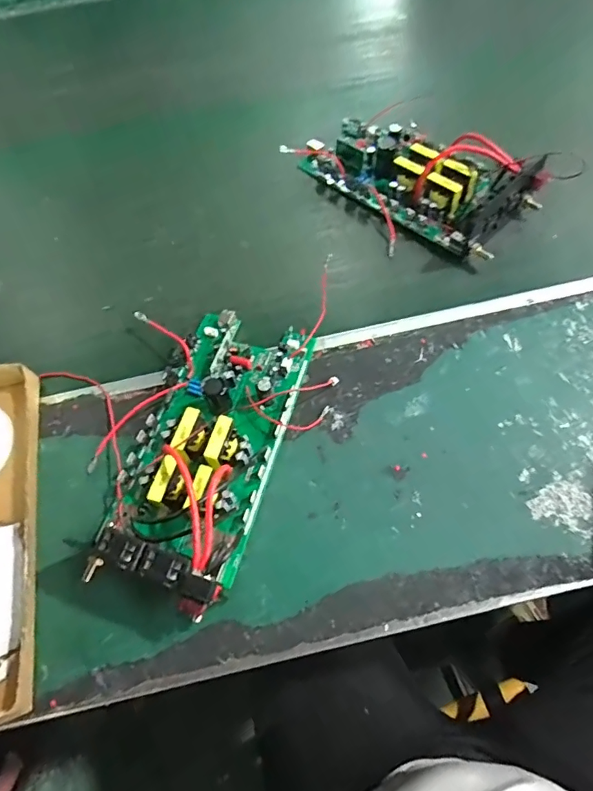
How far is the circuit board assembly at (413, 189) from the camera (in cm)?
56.9
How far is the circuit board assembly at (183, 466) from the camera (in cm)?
43.3
